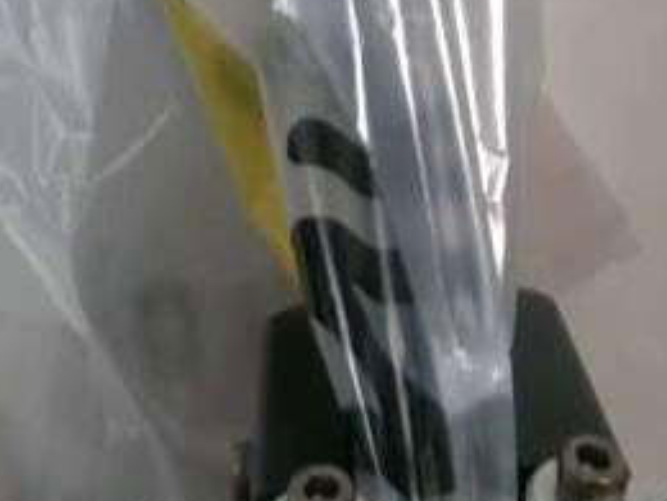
Along the camera's optical axis, how much farther is pixel (634, 417) than pixel (581, 119)? I need it in cm. Return JSON.
=> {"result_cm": 7.6}
What is the Euclidean distance between pixel (573, 160) and pixel (581, 119)? I need it in cm. Return JSON.
=> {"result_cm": 4.4}
Seen from the camera, which is farther off, pixel (665, 265) or pixel (573, 160)? Return JSON.
=> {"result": "pixel (665, 265)"}
